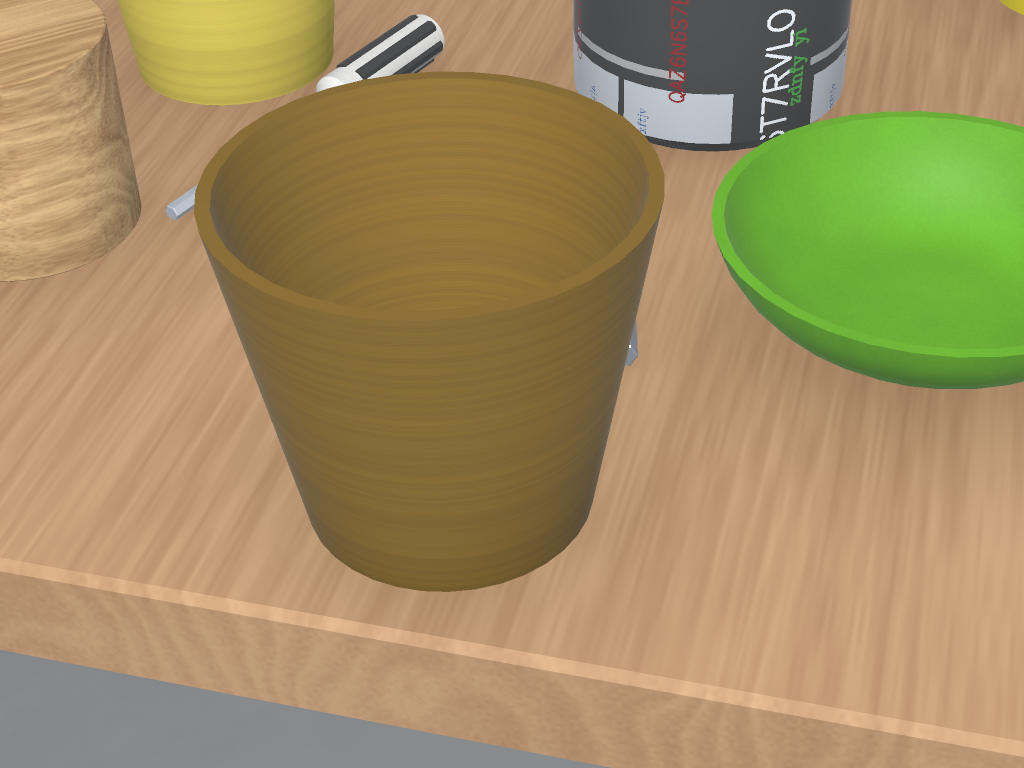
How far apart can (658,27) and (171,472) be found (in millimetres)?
183

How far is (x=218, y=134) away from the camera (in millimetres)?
506

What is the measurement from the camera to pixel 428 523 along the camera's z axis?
0.34 m

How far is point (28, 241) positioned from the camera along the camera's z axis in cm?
44.1

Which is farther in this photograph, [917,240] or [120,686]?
[120,686]

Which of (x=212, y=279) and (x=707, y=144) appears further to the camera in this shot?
(x=707, y=144)

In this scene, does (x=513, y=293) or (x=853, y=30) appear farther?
(x=853, y=30)

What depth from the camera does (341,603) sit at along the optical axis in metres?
0.35

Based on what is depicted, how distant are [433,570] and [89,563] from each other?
7.6cm

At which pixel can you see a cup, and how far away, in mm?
(443, 394), 308 mm

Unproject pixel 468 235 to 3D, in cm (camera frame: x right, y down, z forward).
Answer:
(-1.0, -3.3, 37.9)

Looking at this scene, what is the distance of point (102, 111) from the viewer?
43.9 centimetres

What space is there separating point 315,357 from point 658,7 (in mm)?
196

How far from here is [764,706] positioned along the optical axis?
0.33m

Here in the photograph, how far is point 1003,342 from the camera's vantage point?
409mm

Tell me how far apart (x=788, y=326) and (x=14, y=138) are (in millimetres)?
196

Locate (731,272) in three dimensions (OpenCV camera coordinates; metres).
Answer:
(0.051, -0.026, 0.399)

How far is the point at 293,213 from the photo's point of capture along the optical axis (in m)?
0.36
